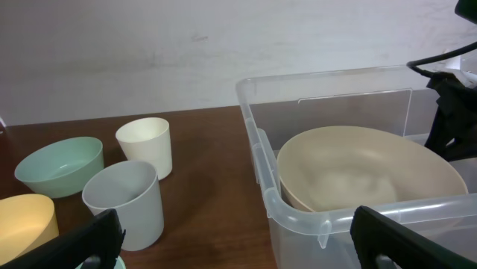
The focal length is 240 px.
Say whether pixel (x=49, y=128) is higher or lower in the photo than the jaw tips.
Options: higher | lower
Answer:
higher
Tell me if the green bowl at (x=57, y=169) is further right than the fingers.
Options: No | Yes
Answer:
No
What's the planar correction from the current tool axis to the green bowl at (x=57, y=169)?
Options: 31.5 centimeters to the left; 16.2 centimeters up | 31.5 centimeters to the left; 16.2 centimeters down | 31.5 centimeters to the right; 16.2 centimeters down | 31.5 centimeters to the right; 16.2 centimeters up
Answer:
31.5 centimeters to the left; 16.2 centimeters down
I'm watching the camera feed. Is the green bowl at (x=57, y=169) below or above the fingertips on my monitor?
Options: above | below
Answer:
above
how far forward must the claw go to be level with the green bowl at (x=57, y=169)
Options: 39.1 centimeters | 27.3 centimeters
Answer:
27.3 centimeters
